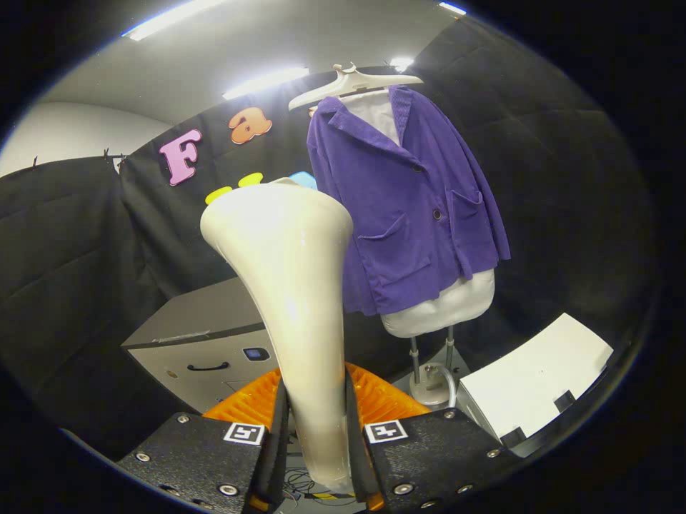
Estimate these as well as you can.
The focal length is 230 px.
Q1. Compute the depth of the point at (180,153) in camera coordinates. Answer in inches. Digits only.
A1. 35.5

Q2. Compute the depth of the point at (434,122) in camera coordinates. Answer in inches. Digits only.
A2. 17.9

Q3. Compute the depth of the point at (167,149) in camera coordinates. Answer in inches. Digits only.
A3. 34.5

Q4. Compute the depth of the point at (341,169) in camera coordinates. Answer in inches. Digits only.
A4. 19.2

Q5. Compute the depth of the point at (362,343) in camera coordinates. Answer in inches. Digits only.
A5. 43.3

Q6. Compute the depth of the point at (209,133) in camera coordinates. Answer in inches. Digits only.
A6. 36.1

